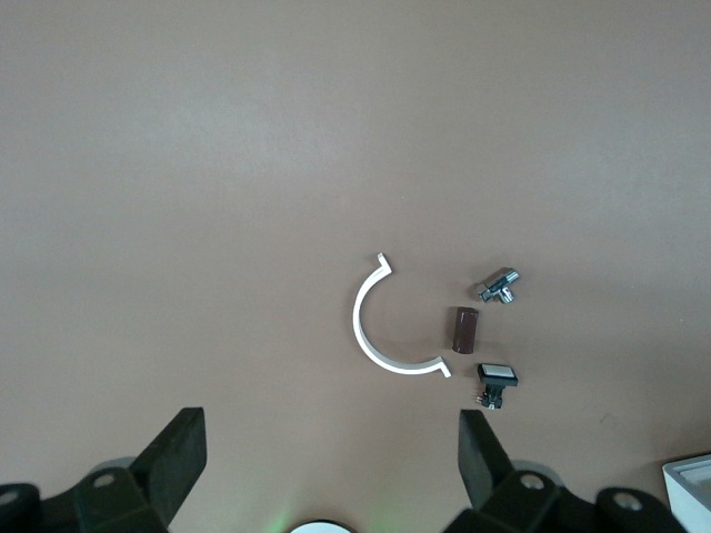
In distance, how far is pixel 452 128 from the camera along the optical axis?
0.57 metres

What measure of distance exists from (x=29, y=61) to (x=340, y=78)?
43.1 centimetres

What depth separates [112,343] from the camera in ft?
2.15

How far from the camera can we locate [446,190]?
0.59 m

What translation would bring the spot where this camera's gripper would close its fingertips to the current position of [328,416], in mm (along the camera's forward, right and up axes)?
(492, -37, -160)

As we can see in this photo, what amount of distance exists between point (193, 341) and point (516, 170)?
525 mm

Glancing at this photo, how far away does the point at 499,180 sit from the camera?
1.905 feet

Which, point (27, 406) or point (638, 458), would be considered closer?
point (638, 458)

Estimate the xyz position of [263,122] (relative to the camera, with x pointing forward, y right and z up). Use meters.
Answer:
(0.585, -0.130, 0.203)

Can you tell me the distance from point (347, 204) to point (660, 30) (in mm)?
451

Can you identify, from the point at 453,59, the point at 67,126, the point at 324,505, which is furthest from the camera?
the point at 324,505

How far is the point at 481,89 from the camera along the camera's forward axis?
56.1cm

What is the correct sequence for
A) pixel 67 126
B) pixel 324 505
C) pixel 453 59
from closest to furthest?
pixel 453 59, pixel 67 126, pixel 324 505

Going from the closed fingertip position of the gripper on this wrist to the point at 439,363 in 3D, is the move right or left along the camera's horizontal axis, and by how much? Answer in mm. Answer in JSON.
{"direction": "right", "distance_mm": 124}

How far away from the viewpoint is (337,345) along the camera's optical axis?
63.5 cm

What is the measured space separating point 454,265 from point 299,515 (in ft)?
1.55

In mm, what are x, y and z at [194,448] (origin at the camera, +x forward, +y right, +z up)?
(146, -56, -60)

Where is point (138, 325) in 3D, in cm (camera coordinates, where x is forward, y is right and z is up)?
(64.9, -33.4, -8.3)

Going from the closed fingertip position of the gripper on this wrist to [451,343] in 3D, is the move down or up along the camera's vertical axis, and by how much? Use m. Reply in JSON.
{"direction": "down", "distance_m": 0.043}

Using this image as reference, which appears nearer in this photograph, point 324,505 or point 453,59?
point 453,59

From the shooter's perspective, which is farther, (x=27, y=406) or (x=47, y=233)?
(x=27, y=406)

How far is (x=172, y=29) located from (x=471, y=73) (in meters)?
0.40

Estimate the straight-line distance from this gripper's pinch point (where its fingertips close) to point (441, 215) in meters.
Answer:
0.47

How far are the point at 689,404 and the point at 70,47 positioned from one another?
100.7 cm

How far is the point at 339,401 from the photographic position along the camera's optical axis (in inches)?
25.62

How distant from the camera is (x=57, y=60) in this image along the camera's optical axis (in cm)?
58.6

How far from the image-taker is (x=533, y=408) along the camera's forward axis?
635mm
